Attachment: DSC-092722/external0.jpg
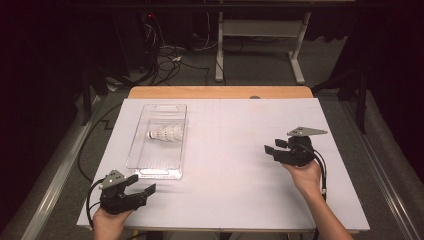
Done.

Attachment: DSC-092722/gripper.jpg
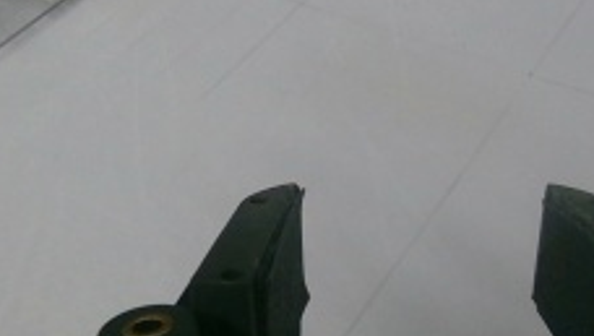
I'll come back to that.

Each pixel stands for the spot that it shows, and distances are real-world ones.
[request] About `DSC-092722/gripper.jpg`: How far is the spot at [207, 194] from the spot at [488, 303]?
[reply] 113 mm
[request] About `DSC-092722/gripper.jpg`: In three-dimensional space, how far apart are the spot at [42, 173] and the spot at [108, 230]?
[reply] 50 mm
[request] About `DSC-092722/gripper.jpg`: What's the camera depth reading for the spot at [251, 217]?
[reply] 92 mm
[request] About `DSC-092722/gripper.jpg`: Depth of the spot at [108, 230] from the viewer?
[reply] 223 mm
